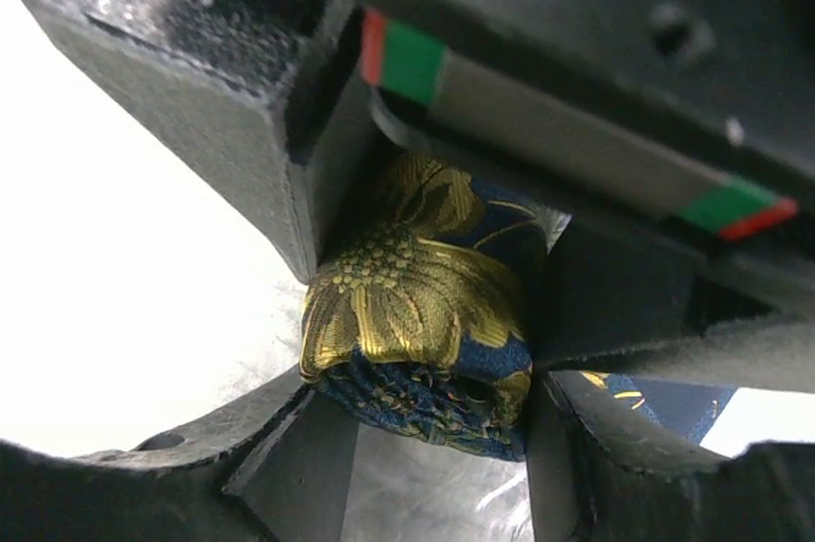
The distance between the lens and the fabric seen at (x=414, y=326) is 3in.
